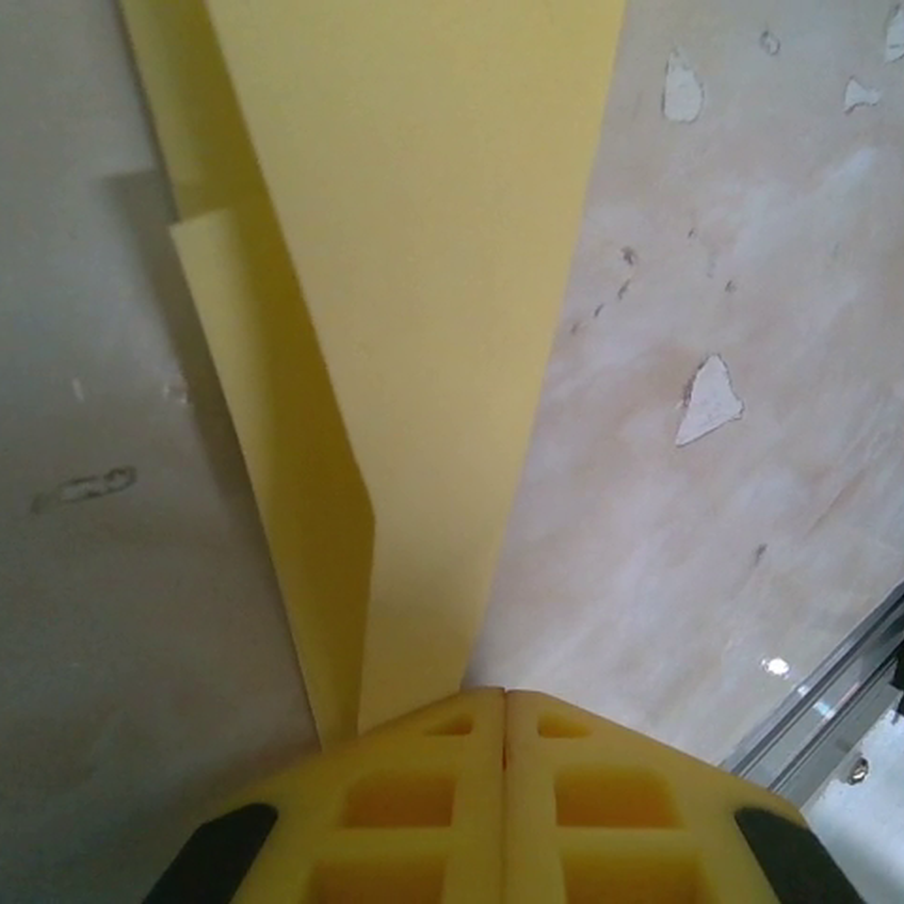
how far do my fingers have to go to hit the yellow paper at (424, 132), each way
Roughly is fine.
Roughly 1 cm to the left, 7 cm up and 1 cm back.
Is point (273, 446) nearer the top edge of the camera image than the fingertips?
Yes.
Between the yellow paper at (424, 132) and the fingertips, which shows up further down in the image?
The fingertips are further down in the image.
